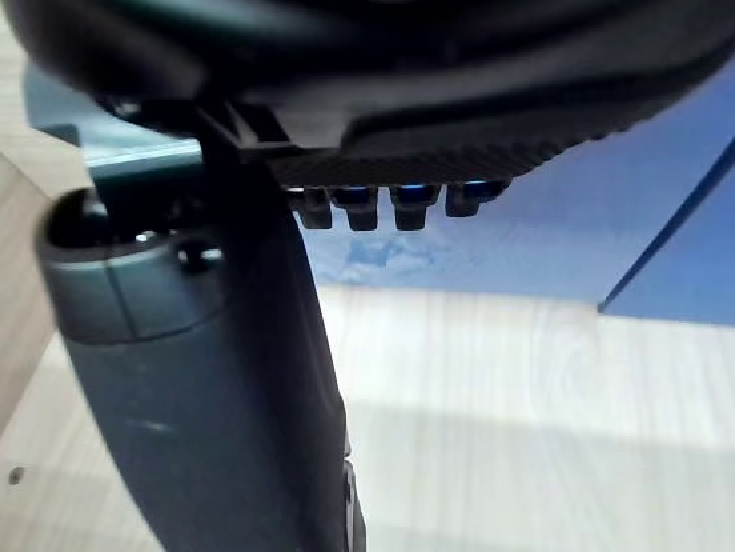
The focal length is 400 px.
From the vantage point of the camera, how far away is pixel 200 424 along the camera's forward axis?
0.05 meters

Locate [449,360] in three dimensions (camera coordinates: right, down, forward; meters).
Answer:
(0.068, 0.070, 0.329)

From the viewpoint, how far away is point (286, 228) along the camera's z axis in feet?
0.22

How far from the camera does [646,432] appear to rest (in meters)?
0.28

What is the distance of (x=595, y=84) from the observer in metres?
0.05

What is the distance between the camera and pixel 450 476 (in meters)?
0.28

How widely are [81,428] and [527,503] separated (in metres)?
0.38

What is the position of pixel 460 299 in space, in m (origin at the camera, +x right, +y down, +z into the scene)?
(0.082, 0.021, 0.354)

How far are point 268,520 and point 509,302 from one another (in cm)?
32.0

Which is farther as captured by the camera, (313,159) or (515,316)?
(515,316)

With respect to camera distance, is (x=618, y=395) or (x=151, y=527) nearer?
(x=151, y=527)

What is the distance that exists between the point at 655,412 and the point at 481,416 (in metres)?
0.13

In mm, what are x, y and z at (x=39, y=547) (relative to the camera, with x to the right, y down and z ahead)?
(-260, 215, 303)

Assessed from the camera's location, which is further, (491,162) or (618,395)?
(618,395)

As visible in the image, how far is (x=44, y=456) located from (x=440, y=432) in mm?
345

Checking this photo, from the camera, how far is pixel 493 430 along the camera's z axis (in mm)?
299

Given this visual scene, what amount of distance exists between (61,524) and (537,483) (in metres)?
0.37

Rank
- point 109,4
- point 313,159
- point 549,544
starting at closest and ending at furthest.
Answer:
1. point 109,4
2. point 313,159
3. point 549,544

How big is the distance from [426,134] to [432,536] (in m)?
0.29

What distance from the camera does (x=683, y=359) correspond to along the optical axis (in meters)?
0.31

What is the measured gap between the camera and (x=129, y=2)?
1.62 inches

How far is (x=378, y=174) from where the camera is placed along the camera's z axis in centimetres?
7.7

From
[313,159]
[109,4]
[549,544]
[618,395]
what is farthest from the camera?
[618,395]
